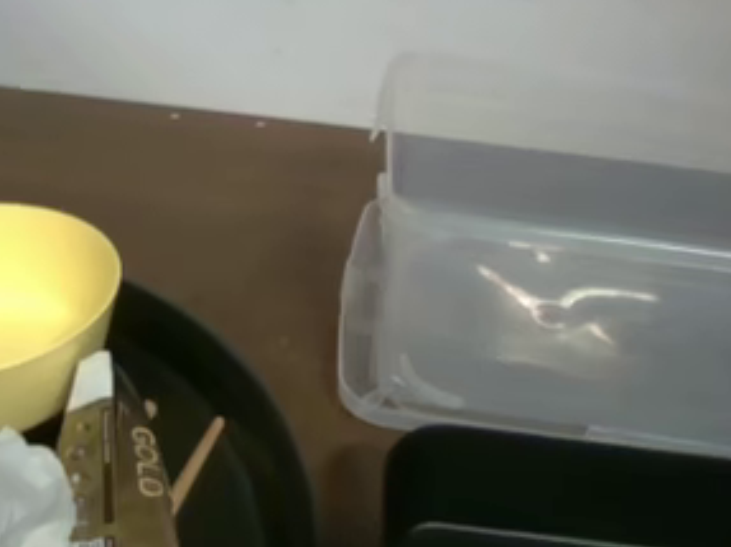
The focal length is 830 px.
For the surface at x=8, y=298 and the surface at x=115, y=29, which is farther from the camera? the surface at x=115, y=29
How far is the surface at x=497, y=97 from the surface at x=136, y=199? 22.4 centimeters
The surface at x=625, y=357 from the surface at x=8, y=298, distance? 27.2 centimeters
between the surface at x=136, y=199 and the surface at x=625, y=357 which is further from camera the surface at x=136, y=199
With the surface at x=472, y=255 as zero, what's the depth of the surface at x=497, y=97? 15.4 centimeters
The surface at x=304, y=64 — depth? 60.0 centimeters
